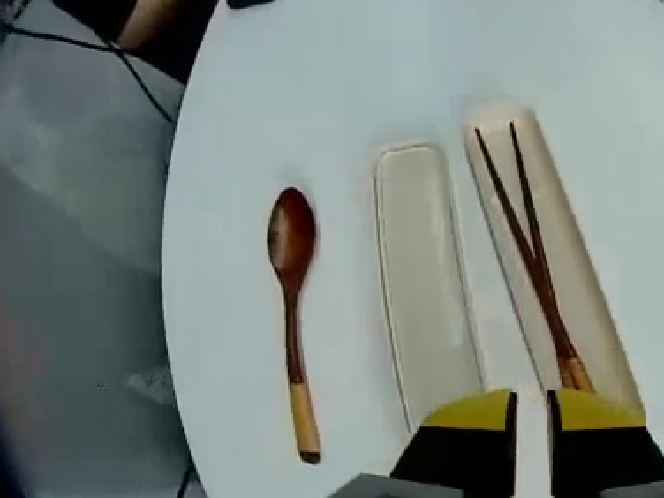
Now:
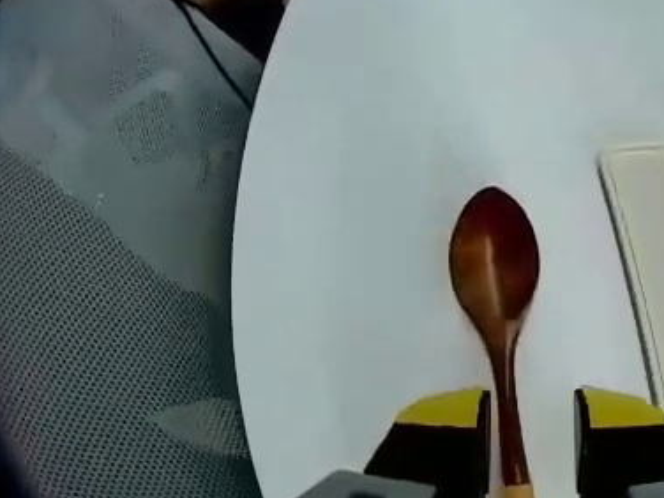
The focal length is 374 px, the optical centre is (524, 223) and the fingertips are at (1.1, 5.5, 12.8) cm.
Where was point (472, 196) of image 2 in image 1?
[280, 194]
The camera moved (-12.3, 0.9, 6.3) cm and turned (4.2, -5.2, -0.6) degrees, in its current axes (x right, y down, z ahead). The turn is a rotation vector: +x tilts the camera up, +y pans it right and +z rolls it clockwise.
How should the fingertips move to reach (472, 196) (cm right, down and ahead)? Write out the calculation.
Same point in image 1: (280, 194)
Lens distortion: too large to triangulate
Depth by eye ≈ 17.0 cm
Right of the camera = (x − centre x) × depth ÷ focal length = (472 − 524) × 17.0 ÷ 374 = -2.4 cm
Down from the camera = (y − centre y) × depth ÷ focal length = (196 − 223) × 17.0 ÷ 374 = -1.2 cm
Offset = (right, down, depth) − fingertips = (-2.4, -1.2, 17.0) − (1.1, 5.5, 12.8) = (-3.5, -6.7, 4.2) cm
Would the fingertips close on that exact spot? no
